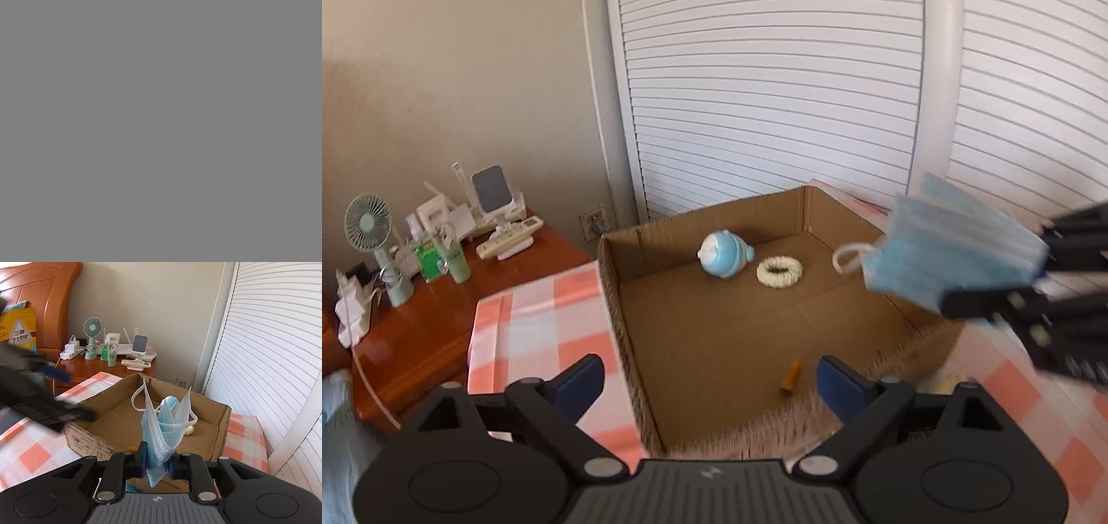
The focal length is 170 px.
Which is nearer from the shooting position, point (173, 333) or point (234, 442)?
point (234, 442)

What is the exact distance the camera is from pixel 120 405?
0.404 metres

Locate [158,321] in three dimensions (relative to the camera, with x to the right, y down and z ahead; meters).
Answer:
(-0.016, -0.411, 0.931)

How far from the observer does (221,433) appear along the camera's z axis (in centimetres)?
33.5

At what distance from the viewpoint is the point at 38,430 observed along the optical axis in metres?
0.299

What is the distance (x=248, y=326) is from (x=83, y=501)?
0.757m

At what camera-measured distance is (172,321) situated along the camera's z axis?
0.932 metres

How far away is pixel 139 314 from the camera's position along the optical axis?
0.907m

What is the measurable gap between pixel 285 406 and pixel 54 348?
100.4cm

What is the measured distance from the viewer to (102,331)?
89.9 cm

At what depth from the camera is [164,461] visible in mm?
105

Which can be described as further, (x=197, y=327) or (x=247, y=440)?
(x=197, y=327)

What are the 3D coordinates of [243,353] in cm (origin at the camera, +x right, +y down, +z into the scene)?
(34.3, -17.0, 65.1)

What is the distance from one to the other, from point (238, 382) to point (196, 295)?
0.551 m

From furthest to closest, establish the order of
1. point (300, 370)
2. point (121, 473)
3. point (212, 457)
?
1. point (300, 370)
2. point (212, 457)
3. point (121, 473)

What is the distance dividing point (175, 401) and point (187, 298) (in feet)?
2.430

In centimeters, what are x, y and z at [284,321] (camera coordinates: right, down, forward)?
(37.3, -22.4, 38.9)

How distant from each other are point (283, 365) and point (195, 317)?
0.641m

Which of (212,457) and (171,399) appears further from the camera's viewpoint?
(171,399)

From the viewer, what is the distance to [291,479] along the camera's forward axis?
9.97 inches

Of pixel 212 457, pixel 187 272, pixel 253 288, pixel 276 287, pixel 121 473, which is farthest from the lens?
pixel 187 272

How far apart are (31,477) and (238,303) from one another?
98.1 centimetres

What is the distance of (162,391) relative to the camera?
0.438 meters
